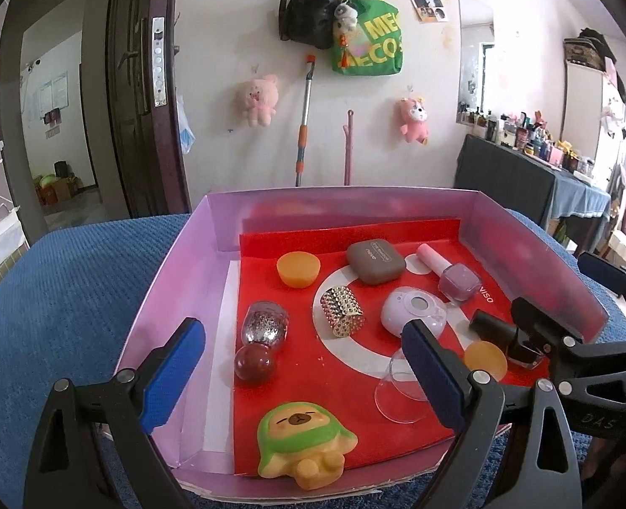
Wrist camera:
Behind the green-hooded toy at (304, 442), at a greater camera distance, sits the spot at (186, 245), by 9 centimetres.
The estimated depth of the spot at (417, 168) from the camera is 131 centimetres.
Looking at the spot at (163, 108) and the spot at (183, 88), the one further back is the spot at (183, 88).
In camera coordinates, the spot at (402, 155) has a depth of 125 centimetres.
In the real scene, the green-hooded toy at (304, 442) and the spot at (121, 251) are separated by 31 centimetres, point to point.
